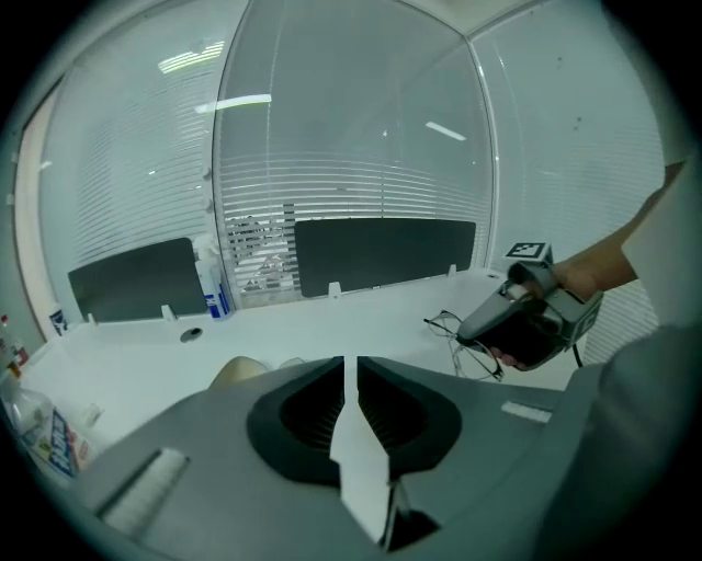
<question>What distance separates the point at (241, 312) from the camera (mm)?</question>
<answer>467 millimeters.</answer>
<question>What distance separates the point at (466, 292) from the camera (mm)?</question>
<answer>554 millimeters.</answer>
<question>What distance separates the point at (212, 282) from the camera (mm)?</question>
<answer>375 millimeters.</answer>
